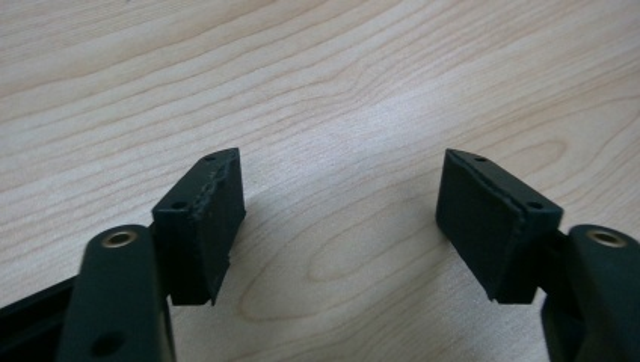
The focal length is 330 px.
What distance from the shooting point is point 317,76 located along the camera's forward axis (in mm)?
132

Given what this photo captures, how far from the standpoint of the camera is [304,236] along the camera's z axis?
103 mm

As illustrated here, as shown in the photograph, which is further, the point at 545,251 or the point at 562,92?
the point at 562,92

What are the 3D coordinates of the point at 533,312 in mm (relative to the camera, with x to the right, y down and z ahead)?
(62, 39, 95)

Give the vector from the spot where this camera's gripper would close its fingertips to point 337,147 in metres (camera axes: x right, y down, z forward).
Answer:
(0.001, -0.008, 0.010)

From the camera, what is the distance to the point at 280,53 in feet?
0.450

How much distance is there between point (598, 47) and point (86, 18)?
22.6 cm

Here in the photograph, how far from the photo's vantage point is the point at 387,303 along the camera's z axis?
0.312ft

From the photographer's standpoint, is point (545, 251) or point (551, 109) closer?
point (545, 251)

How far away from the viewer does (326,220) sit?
0.106 m

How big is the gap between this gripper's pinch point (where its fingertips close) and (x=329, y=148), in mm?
12

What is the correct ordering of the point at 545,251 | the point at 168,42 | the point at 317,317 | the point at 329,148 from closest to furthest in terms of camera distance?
the point at 545,251, the point at 317,317, the point at 329,148, the point at 168,42

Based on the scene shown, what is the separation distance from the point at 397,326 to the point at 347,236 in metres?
0.030

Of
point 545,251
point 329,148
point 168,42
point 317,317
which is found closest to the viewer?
point 545,251

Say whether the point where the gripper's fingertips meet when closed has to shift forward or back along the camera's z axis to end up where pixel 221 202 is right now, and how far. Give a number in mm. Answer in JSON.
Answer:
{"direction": "back", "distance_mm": 29}

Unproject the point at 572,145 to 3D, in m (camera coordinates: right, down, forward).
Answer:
(0.094, -0.013, 0.121)

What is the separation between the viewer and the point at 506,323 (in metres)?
0.093

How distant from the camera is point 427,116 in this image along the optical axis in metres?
0.125

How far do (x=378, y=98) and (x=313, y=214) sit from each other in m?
0.054

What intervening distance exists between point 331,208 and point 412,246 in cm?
2.8

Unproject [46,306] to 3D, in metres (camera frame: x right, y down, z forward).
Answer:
(-0.051, 0.024, 0.061)

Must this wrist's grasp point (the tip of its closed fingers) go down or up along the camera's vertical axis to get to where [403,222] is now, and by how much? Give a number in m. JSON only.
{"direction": "down", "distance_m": 0.018}

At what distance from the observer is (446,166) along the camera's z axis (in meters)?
0.091

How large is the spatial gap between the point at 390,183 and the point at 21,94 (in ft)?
0.468

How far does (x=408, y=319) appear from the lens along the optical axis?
93mm
